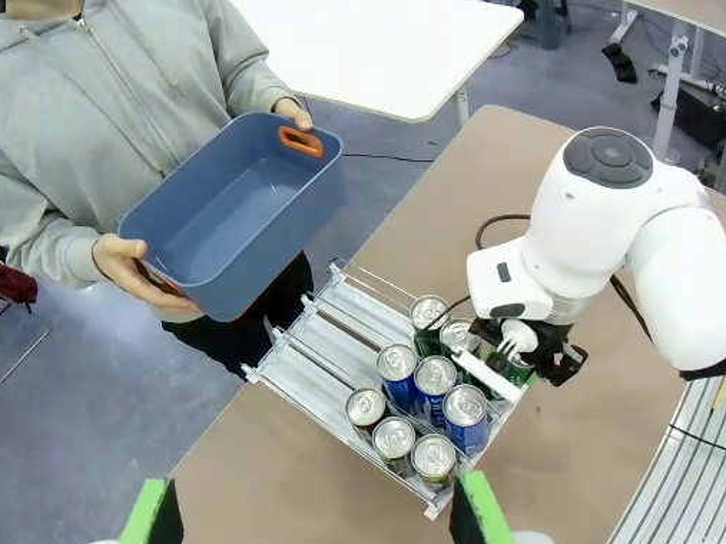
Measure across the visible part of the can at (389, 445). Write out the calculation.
Actual size ≈ 4.4 cm
Edge pixels: (374, 444), (412, 448)
Size in pixels = sqrt((412 - 374)^2 + (448 - 444)^2) = 38 px
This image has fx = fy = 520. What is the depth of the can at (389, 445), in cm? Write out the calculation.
Distance from the camera = focal length * actual size / size in pixels = 520 * 4.4 / 38 = 60.2 cm
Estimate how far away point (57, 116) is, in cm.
59.4
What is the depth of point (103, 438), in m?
1.957
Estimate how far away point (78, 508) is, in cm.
181.8
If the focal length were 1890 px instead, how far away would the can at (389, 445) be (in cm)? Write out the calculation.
Distance from the camera = focal length * actual size / size in pixels = 1890 * 4.4 / 38 = 218.8 cm
